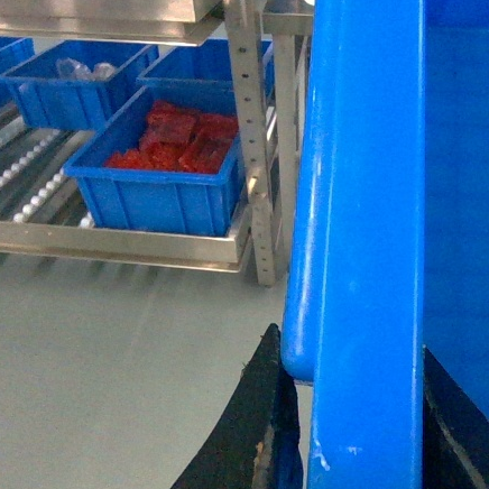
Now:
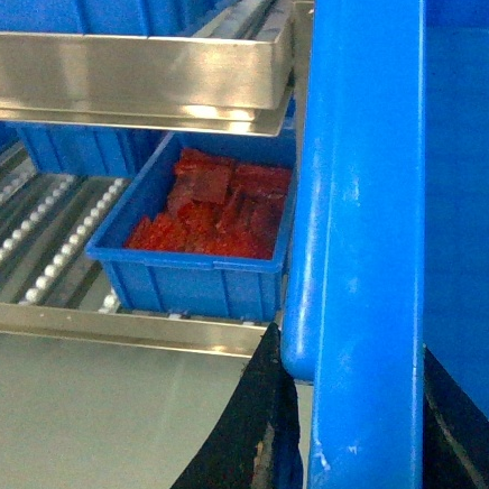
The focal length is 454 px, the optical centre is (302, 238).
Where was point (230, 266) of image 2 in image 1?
[182, 179]
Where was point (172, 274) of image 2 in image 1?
[135, 188]
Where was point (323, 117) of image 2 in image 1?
moved
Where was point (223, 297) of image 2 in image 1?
[180, 212]
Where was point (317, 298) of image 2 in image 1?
moved
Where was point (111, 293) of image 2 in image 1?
[87, 215]
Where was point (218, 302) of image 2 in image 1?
[176, 217]
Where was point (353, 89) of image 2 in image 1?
moved
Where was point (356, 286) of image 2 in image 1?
moved
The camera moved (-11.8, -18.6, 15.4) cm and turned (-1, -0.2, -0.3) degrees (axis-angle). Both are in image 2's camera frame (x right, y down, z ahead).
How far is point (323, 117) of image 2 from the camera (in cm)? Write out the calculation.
Match in image 1: it moved, so can't triangulate
Estimated depth: about 7.4 cm
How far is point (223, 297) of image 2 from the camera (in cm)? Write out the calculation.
Match in image 1: (180, 212)
Lens distortion: small
Corrected for the turn = (180, 212) rotated by (1, 0.2, 0.3) degrees = (182, 203)
Shift in y = 203 - 297 = -94 px
Pixels from centre = 203 - 238 = -35 px
Depth = (focal length * move down - pixels from centre * move ahead) / shift = (454 * (-18.6) - (-35) * 15.4) / (-94) = (-8444.4 - (-539)) / (-94) = -7905.4 / (-94) = 84.1 cm
